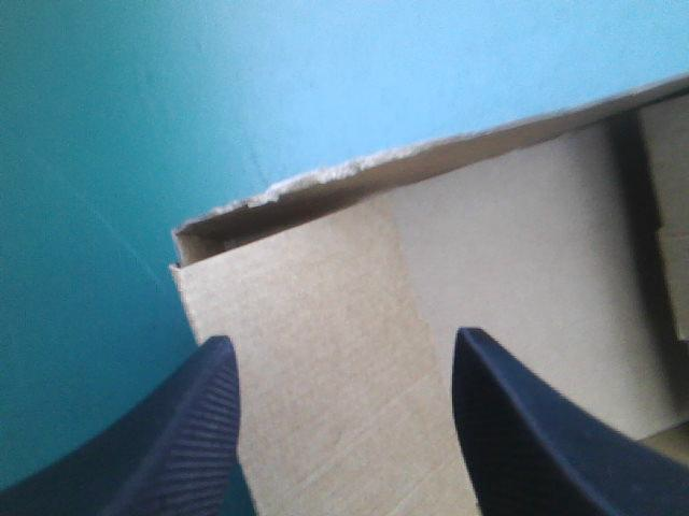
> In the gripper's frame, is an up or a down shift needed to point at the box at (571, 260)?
down
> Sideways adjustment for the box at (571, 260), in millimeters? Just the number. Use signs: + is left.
-132
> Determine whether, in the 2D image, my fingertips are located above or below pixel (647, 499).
Above.
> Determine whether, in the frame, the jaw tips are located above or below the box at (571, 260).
Below.
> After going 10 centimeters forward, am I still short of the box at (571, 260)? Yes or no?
Yes.
